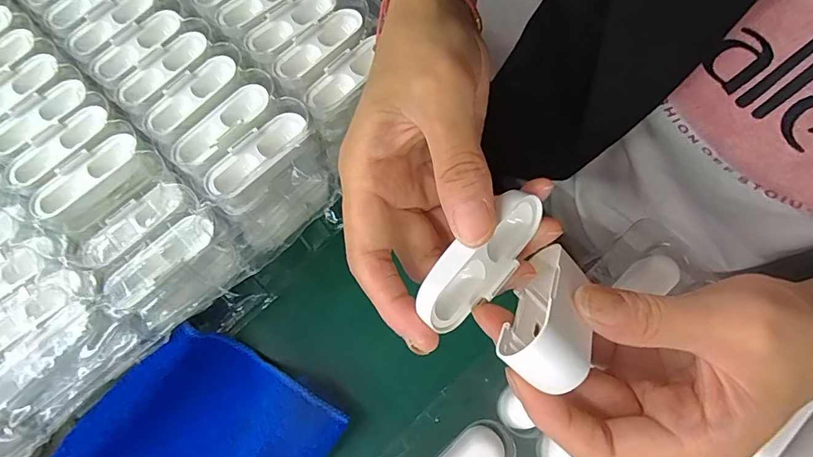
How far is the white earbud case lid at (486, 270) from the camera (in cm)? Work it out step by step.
Edge pixels: (422, 321), (542, 202)
Physical size ≈ 6.7 cm
Apparent size = √((542 - 422)² + (321 - 202)²) = 169 px
Focal length ≈ 460 px
Distance from the camera = focal length × physical size / apparent size = 460 × 6.7 / 169 = 18.2 cm
